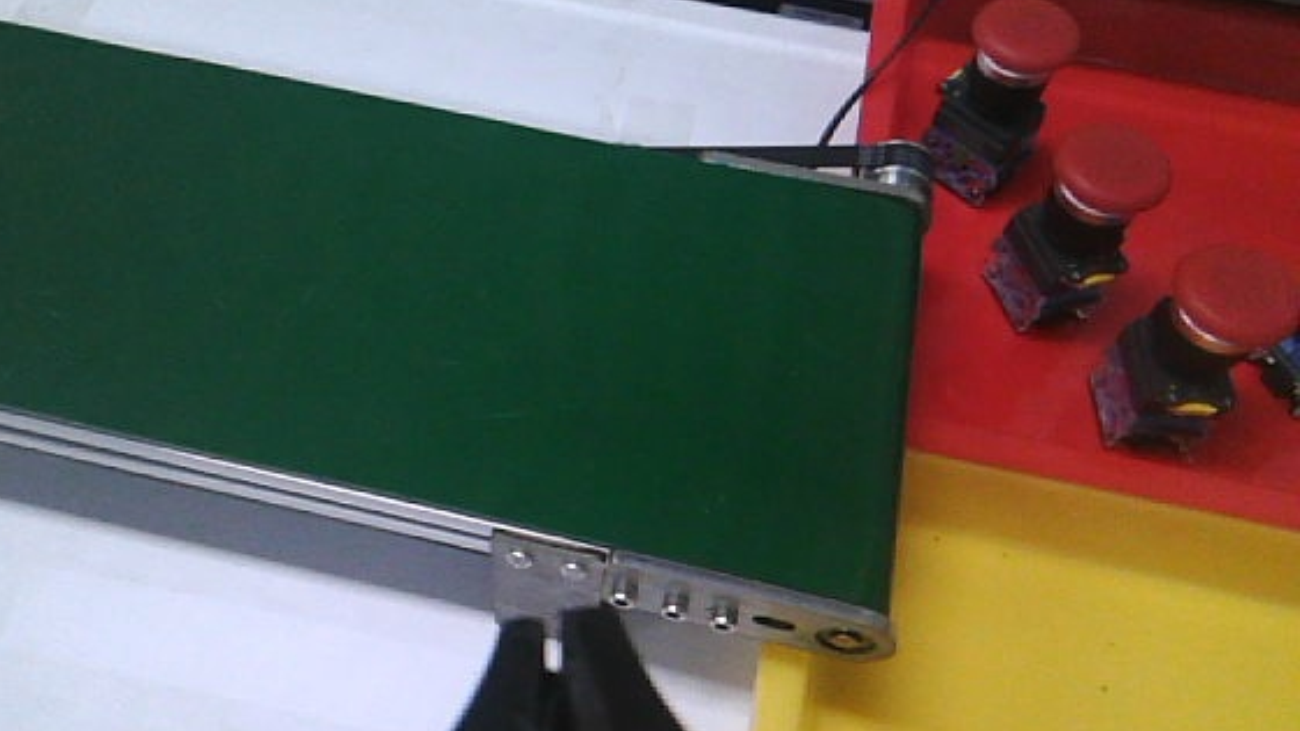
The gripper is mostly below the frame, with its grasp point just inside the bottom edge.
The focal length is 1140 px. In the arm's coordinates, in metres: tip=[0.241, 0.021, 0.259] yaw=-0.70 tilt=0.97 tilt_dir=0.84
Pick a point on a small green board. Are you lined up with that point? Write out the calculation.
Small green board: at (502, 326)
Going straight down, the gripper lands: below the image
Offset right in the image ≈ -0.014 m
Offset up in the image ≈ 0.179 m
Image right, in the arm's axes = (cos(yaw), sin(yaw)) = (cos(-0.70), sin(-0.70)) = (0.765, -0.644)
Image up, in the arm's axes = (-sin(yaw), cos(yaw)) = (0.644, 0.765)
Move = offset right × image right + offset up × image up = -0.014 × (0.765, -0.644) + 0.179 × (0.644, 0.765) = (0.105, 0.146) m
New position = tip + move = (0.241, 0.021) + (0.105, 0.146) = (0.346, 0.167) m
Distance to move = √(0.105² + 0.146²) = 0.180 m
Lined up (within 0.02 m)? 0.180 ≥ 0.02, so no
